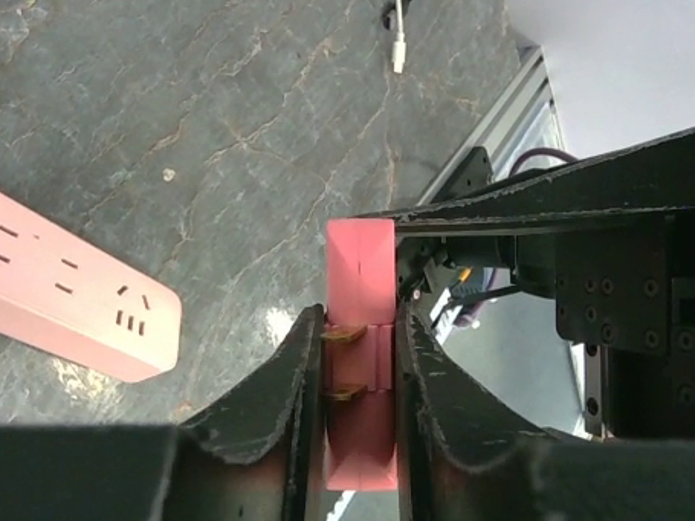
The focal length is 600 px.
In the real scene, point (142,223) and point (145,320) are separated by 5.9 centimetres, point to point.
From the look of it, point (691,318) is 16.7 centimetres from the camera.
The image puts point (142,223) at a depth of 31.5 centimetres.
